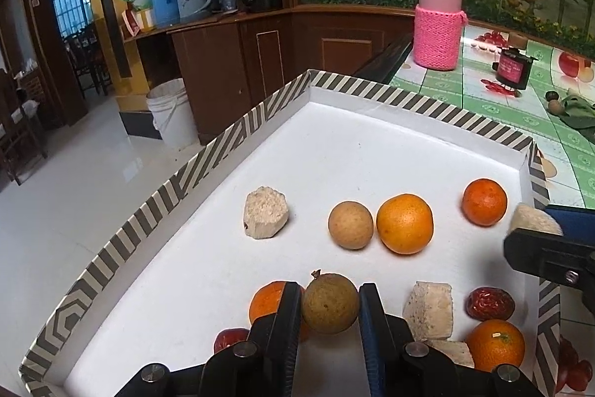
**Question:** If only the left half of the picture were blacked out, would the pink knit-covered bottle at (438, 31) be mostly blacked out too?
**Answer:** no

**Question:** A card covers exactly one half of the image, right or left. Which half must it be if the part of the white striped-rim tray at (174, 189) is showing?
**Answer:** right

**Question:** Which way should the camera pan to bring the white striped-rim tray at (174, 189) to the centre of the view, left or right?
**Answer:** left

